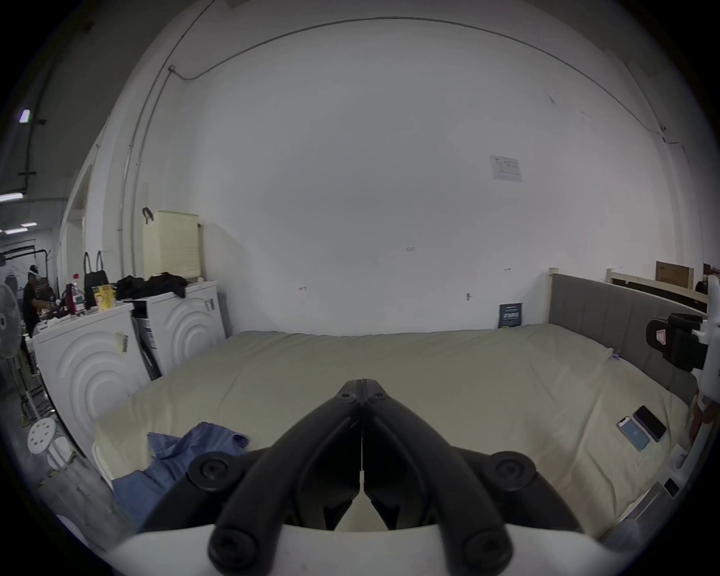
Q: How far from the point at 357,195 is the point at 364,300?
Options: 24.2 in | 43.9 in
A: 24.2 in
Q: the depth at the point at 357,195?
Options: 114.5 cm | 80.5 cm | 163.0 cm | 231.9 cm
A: 114.5 cm
